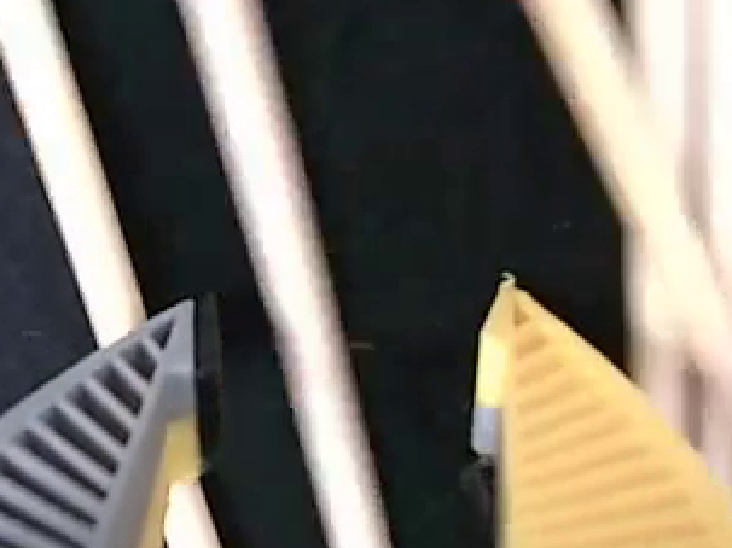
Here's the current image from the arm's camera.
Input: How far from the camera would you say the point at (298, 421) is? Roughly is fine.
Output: 0.13 metres
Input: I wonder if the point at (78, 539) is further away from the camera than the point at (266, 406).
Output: no
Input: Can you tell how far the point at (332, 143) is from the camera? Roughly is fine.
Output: 0.12 metres
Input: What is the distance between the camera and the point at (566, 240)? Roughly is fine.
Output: 0.12 metres
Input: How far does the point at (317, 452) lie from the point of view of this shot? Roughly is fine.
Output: 0.13 metres
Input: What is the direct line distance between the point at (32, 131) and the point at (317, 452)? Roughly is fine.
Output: 0.05 metres
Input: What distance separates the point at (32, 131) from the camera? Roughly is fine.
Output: 0.11 metres
